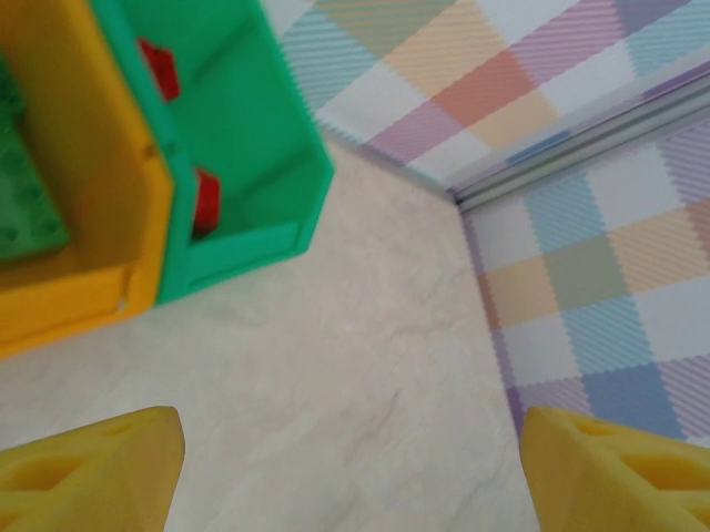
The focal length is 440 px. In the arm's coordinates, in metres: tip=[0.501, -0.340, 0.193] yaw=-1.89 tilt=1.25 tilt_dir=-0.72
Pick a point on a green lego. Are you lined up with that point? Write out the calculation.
Green lego: pixel (22, 188)
Going straight down, the gripper lands at: (53, 496)
Offset right in the image ≈ -0.063 m
Offset up in the image ≈ 0.110 m
Image right, in the arm's axes = (cos(yaw), sin(yaw)) = (cos(-1.89), sin(-1.89)) = (-0.314, -0.949)
Image up, in the arm's axes = (-sin(yaw), cos(yaw)) = (0.949, -0.314)
Move = offset right × image right + offset up × image up = -0.063 × (-0.314, -0.949) + 0.110 × (0.949, -0.314) = (0.124, 0.025) m
New position = tip + move = (0.501, -0.340) + (0.124, 0.025) = (0.625, -0.315) m
Distance to move = √(0.124² + 0.025²) = 0.126 m
Lined up (within 0.02 m)? 0.126 ≥ 0.02, so no
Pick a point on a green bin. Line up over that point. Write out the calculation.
Green bin: pixel (266, 144)
Going straight down, the gripper lands at: (53, 496)
Offset right in the image ≈ 0.036 m
Offset up in the image ≈ 0.206 m
Image right, in the arm's axes = (cos(yaw), sin(yaw)) = (cos(-1.89), sin(-1.89)) = (-0.314, -0.949)
Image up, in the arm's axes = (-sin(yaw), cos(yaw)) = (0.949, -0.314)
Move = offset right × image right + offset up × image up = 0.036 × (-0.314, -0.949) + 0.206 × (0.949, -0.314) = (0.184, -0.099) m
New position = tip + move = (0.501, -0.340) + (0.184, -0.099) = (0.685, -0.439) m
Distance to move = √(0.184² + (-0.099)²) = 0.209 m
Already lined up (within 0.02 m)? 0.209 ≥ 0.02, so no
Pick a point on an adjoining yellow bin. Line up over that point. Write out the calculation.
Adjoining yellow bin: pixel (99, 222)
Going straight down, the gripper lands at: (53, 496)
Offset right in the image ≈ -0.034 m (measured in the arm's xy plane; from this camera angle, the point appears right of the landing spot)
Offset up in the image ≈ 0.102 m
Image right, in the arm's axes = (cos(yaw), sin(yaw)) = (cos(-1.89), sin(-1.89)) = (-0.314, -0.949)
Image up, in the arm's axes = (-sin(yaw), cos(yaw)) = (0.949, -0.314)
Move = offset right × image right + offset up × image up = -0.034 × (-0.314, -0.949) + 0.102 × (0.949, -0.314) = (0.107, 0.000) m
New position = tip + move = (0.501, -0.340) + (0.107, 0.000) = (0.608, -0.340) m
Distance to move = √(0.107² + 0.000²) = 0.107 m
Already lined up (within 0.02 m)? 0.107 ≥ 0.02, so no
